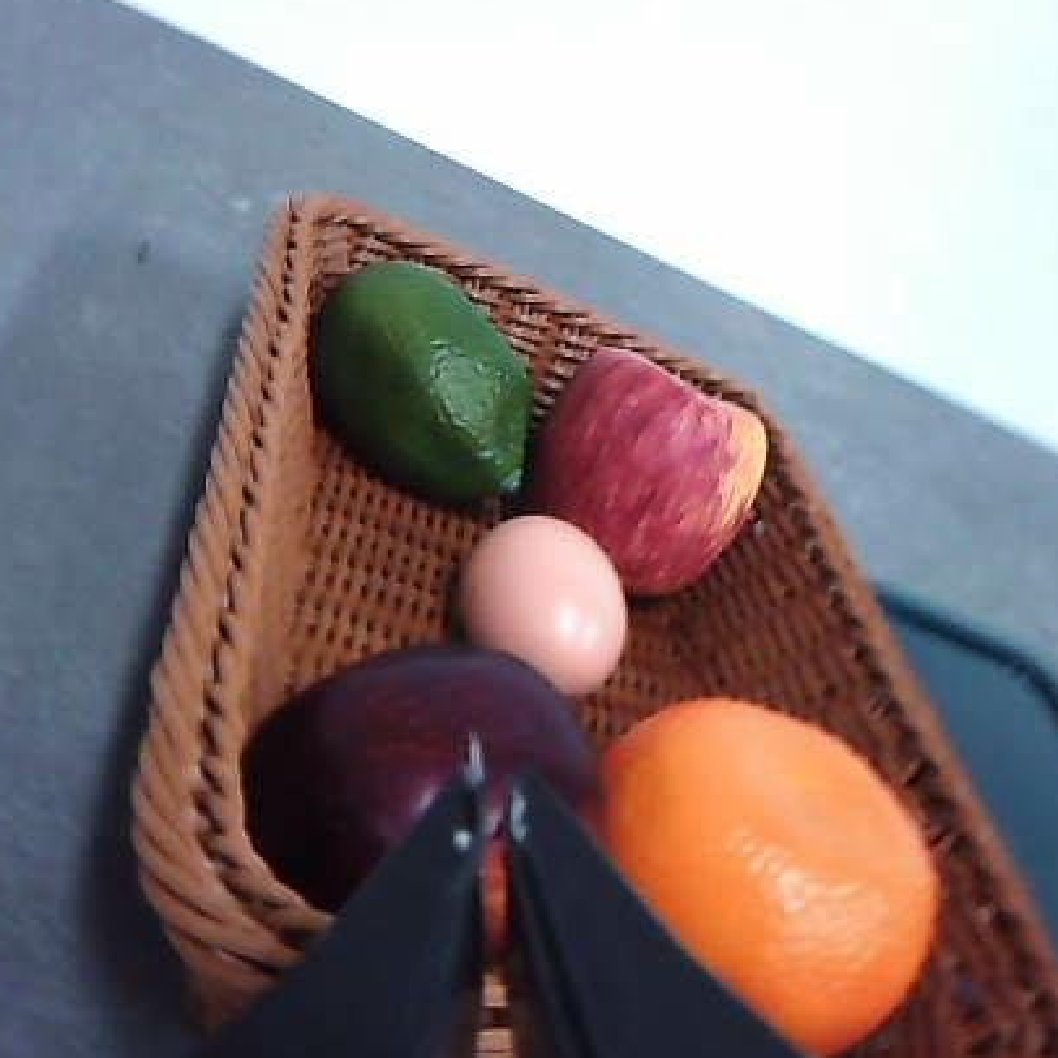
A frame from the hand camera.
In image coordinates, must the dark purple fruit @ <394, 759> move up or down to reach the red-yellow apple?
up
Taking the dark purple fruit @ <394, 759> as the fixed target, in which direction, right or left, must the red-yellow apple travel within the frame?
left
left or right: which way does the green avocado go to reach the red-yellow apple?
right
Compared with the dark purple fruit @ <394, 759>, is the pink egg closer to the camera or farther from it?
farther
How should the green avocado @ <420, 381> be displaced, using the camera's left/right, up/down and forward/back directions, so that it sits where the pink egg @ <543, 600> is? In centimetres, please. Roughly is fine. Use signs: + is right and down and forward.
[+3, +6, -5]
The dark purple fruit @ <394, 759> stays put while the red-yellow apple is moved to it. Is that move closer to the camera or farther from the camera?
closer
